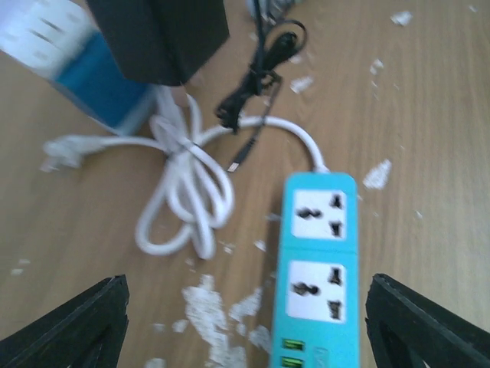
Q: From the wrist camera's view, which side of the teal power strip faces toward the gripper: left or right?
A) right
B) left
A: B
Q: Packing a shelf left to right in the order shown in the photo, does the teal power strip go in after or before the plug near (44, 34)?
A) after
B) before
A: A
Q: Reading the picture like a line of English text, which of the black adapter or the plug would you reach first?
A) the plug
B) the black adapter
A: A
Q: When rendering a z-buffer whose values increase with distance from the camera, which has the larger value, the black adapter or the plug?
A) the black adapter
B) the plug
A: B
Q: Leaving out the nearer of the black adapter and the plug to the camera, is the plug the one left?
A) yes
B) no
A: A
Q: If you stood in front of the camera looking at it, would the black adapter be on your left?
A) yes
B) no
A: B
